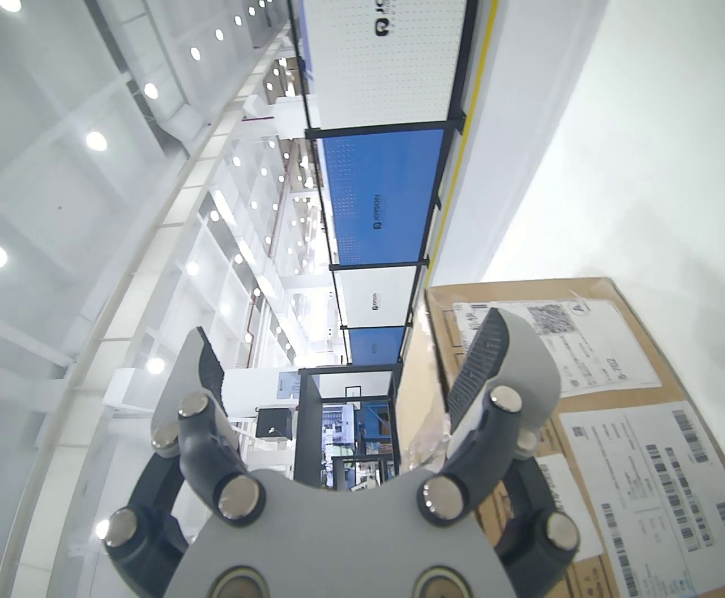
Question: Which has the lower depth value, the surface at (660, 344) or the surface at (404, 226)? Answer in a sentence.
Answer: Out of the surface at (660, 344) and the surface at (404, 226), closest to the camera is the surface at (660, 344).

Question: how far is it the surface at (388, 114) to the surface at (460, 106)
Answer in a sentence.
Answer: Measured point to point, the surface at (388, 114) and the surface at (460, 106) are 1.8 ft apart.

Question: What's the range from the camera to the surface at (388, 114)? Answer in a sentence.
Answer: The surface at (388, 114) has a depth from the camera of 6.5 ft.

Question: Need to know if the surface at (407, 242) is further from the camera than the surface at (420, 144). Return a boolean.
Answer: True

